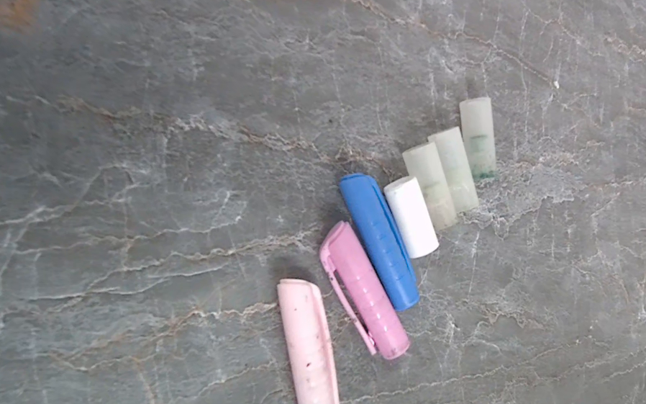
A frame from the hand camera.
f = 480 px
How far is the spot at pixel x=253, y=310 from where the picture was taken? 0.187m
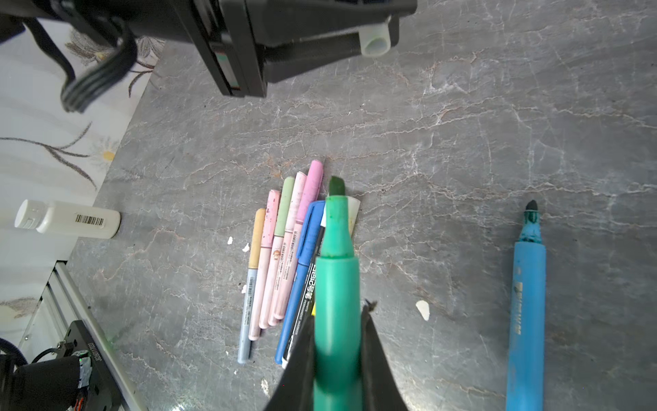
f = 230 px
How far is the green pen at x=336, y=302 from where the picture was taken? 0.071m
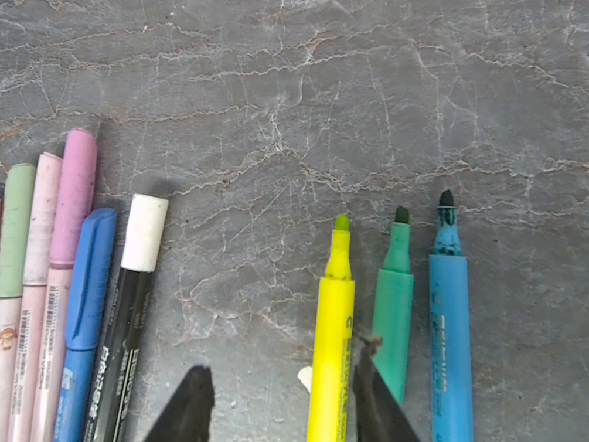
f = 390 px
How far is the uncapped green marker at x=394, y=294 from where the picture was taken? 0.170m
